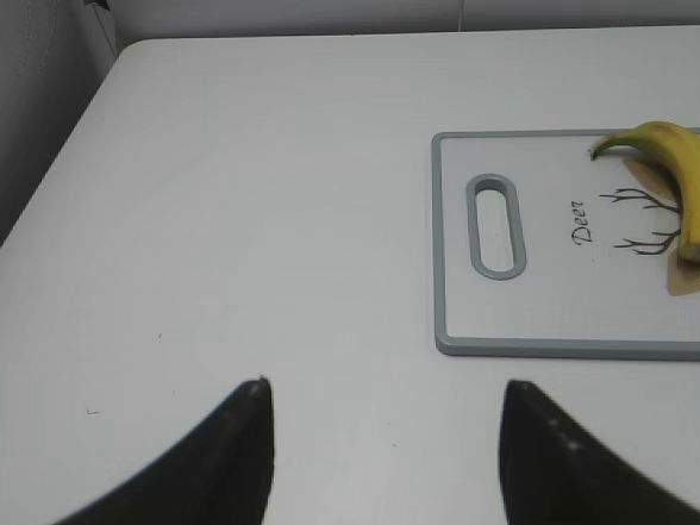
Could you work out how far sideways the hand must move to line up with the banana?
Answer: 231 mm to the right.
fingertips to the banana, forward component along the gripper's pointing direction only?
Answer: 354 mm.
